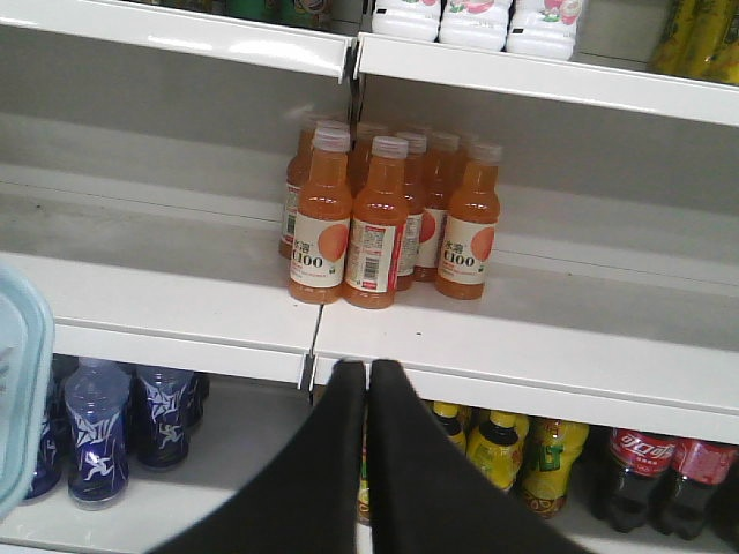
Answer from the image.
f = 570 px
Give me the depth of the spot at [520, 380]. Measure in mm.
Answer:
575 mm
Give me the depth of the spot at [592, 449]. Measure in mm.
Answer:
856 mm
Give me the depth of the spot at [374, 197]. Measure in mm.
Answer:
638 mm
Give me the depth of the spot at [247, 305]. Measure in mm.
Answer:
642 mm
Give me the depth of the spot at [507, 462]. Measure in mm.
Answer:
681 mm
